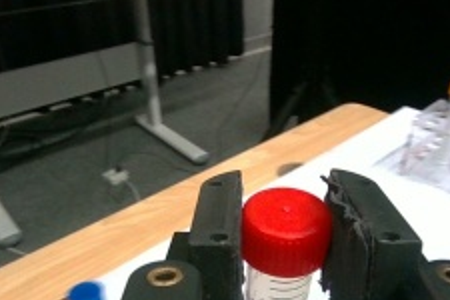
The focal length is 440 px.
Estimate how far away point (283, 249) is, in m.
0.089
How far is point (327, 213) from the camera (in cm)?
9.5
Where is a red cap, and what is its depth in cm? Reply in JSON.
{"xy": [287, 223], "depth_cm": 9.1}
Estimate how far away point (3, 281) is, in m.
0.406
